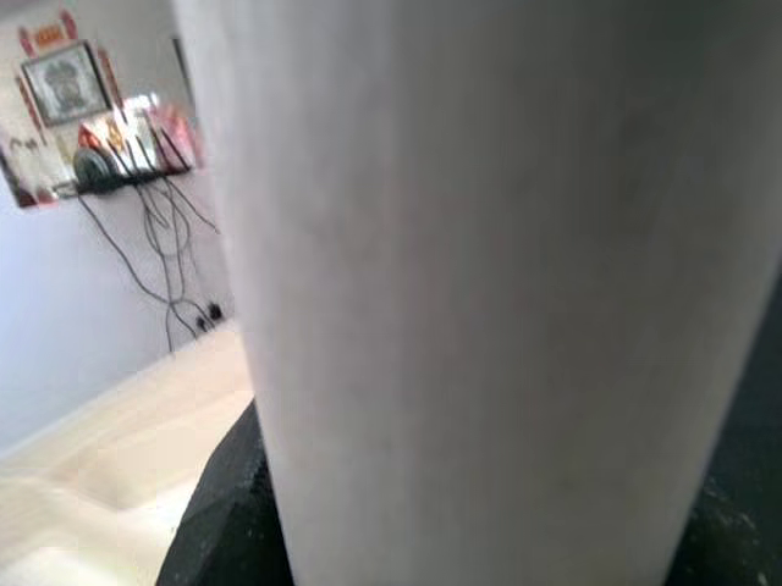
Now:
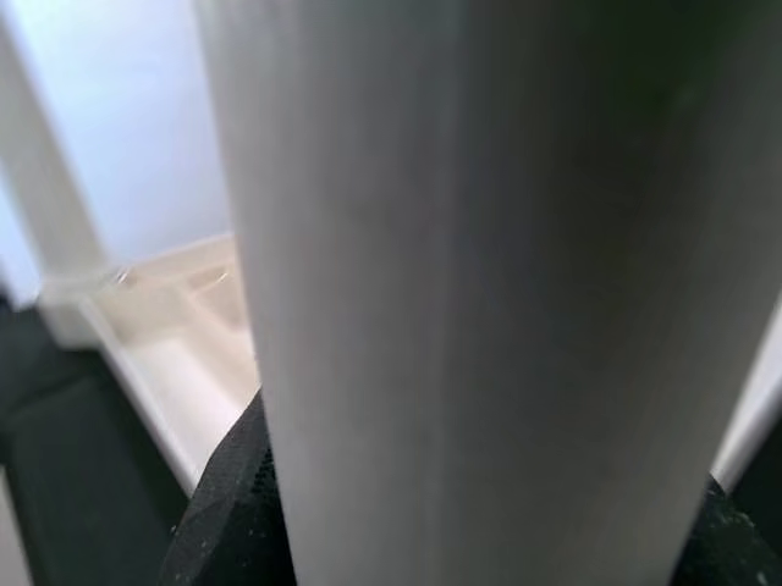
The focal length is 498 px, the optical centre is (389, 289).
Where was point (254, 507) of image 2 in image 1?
on the gripper
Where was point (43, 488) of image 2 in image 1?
out of view
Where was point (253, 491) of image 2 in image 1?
on the gripper
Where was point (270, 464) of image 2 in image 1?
on the gripper
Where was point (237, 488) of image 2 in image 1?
on the gripper
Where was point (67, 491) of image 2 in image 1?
out of view
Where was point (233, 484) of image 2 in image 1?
on the gripper
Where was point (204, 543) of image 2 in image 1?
on the gripper
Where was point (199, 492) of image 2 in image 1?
on the gripper
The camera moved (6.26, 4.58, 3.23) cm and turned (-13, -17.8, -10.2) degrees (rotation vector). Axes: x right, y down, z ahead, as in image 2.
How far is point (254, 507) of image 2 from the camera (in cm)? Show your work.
Same point in image 1: it moves with the camera, so can't triangulate
Estimated depth ≈ 6.1 cm
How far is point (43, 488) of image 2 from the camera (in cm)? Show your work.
Same point in image 1: out of view, so can't triangulate
Estimated depth ≈ 22.9 cm
